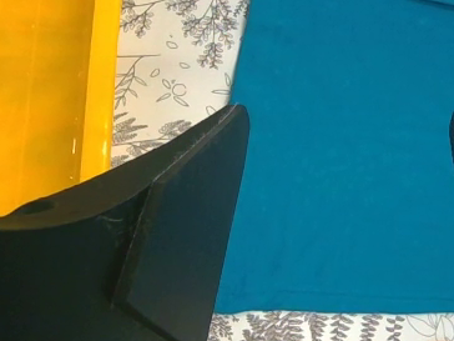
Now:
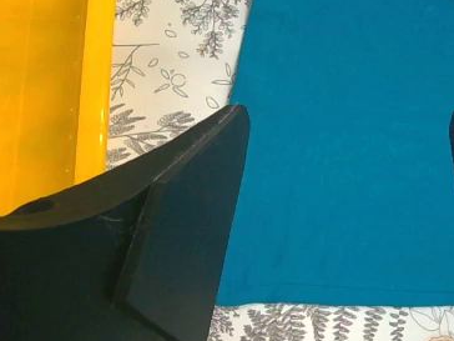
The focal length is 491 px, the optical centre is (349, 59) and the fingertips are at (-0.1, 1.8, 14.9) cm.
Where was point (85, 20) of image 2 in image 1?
[90, 32]
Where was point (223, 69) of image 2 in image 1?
[223, 79]
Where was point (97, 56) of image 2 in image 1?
[102, 66]
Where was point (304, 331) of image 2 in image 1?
[302, 336]
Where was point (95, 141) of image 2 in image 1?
[99, 148]
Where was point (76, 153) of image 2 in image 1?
[81, 160]
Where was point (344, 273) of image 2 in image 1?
[341, 279]
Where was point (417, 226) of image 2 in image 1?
[413, 234]
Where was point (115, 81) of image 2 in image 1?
[118, 91]
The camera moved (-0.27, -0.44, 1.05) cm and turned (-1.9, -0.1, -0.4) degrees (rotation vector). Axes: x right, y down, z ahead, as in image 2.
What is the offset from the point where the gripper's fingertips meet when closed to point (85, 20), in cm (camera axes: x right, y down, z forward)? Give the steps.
Same point in image 1: (90, 32)
Lens distortion: small
Without the rotation = (90, 32) rotated by (1.9, 0.1, 0.4) degrees = (91, 14)
Shift in x = 91 - 85 = 6 px, too small to triangulate
Estimated depth ≈ 23.4 cm
Right of the camera = (x - centre x) · depth / focal length = (85 - 349) · 23.4 / 491 = -12.6 cm
Down from the camera = (y - centre y) · depth / focal length = (20 - 59) · 23.4 / 491 = -1.9 cm
From the fingertips = (right, down, depth) - fingertips = (-12.6, -1.9, 23.4) - (-0.1, 1.8, 14.9) = (-12.5, -3.7, 8.5) cm
Between the fingers? no
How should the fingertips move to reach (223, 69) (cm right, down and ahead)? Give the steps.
Same point in image 1: (223, 79)
Lens distortion: small
Without the rotation = (223, 79) rotated by (1.9, 0.1, 0.4) degrees = (224, 62)
Shift in y = 62 - 69 = -7 px, too small to triangulate
Estimated depth ≈ 30.6 cm
Right of the camera = (x - centre x) · depth / focal length = (223 - 349) · 30.6 / 491 = -7.9 cm
Down from the camera = (y - centre y) · depth / focal length = (69 - 59) · 30.6 / 491 = 0.6 cm
From the fingertips = (right, down, depth) - fingertips = (-7.9, 0.6, 30.6) - (-0.1, 1.8, 14.9) = (-7.8, -1.2, 15.7) cm
Between the fingers? no
